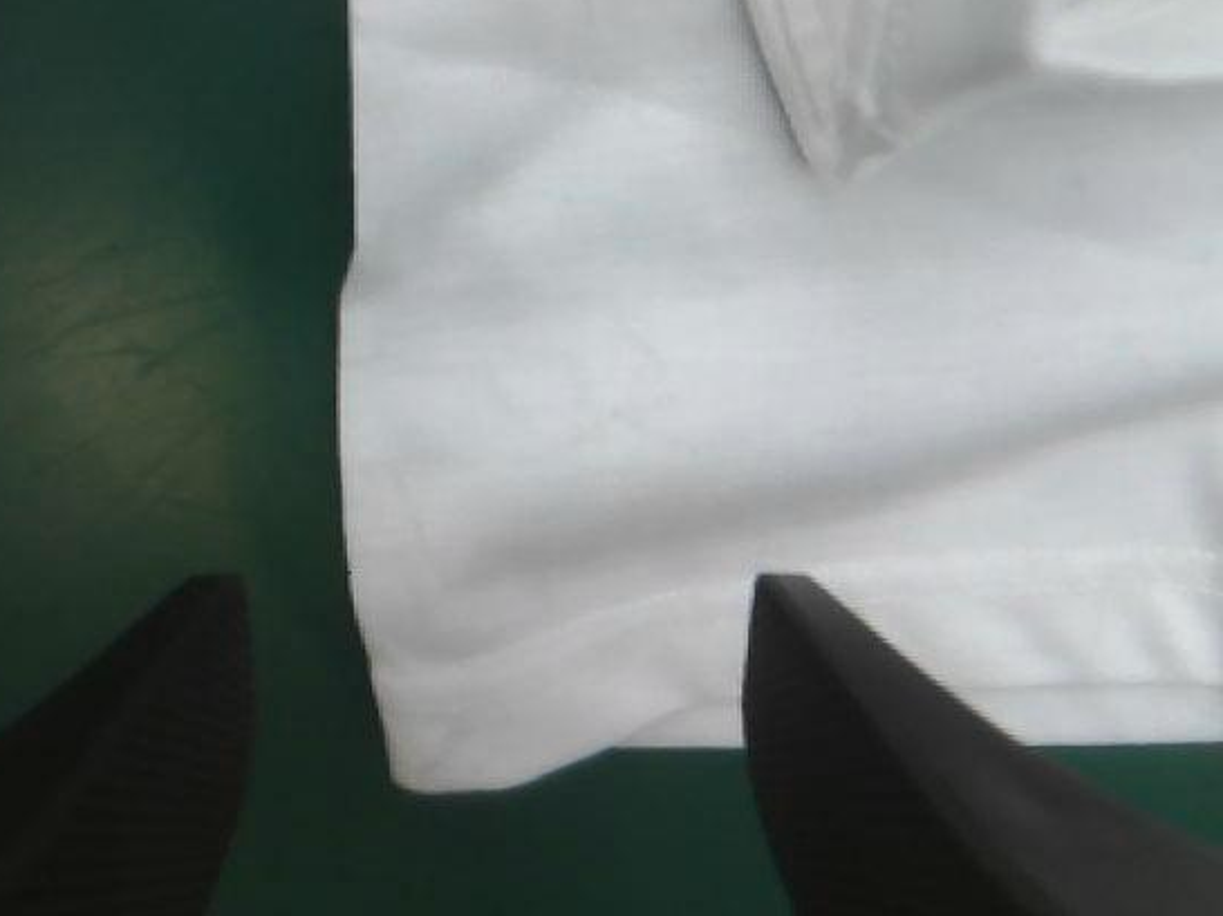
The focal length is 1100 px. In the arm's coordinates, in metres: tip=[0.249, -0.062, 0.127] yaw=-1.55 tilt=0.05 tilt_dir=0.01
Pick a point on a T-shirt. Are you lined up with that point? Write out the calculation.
T-shirt: at (686, 440)
Where the gripper would land: (505, 482)
Error right in the image ≈ 0.026 m
Error up in the image ≈ 0.006 m
Image right, in the arm's axes = (cos(yaw), sin(yaw)) = (cos(-1.55), sin(-1.55)) = (0.021, -1.000)
Image up, in the arm's axes = (-sin(yaw), cos(yaw)) = (1.000, 0.021)
Move = error right × image right + error up × image up = 0.026 × (0.021, -1.000) + 0.006 × (1.000, 0.021) = (0.007, -0.026) m
New position = tip + move = (0.249, -0.062) + (0.007, -0.026) = (0.256, -0.088) m
Distance to move = √(0.007² + (-0.026)²) = 0.027 m
Lined up (within 0.02 m)? 0.027 ≥ 0.02, so no
